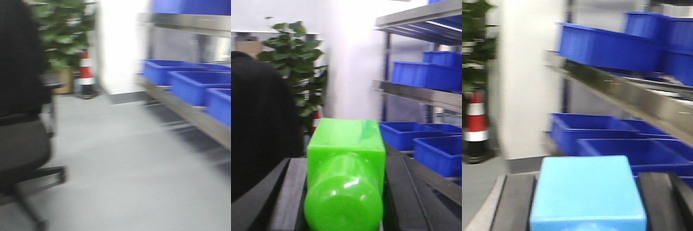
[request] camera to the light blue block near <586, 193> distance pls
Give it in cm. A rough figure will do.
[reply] Approximately 10 centimeters
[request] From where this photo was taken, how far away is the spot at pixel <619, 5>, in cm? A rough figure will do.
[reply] Approximately 222 centimeters
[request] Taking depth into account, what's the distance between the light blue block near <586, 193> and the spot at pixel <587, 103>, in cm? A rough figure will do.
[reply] Approximately 226 centimeters
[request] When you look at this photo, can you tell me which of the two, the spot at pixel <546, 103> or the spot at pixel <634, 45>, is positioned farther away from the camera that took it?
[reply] The spot at pixel <546, 103>
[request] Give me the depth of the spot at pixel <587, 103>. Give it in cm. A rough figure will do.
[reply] Approximately 236 centimeters
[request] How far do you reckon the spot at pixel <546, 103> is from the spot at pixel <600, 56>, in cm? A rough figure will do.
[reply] Approximately 77 centimeters
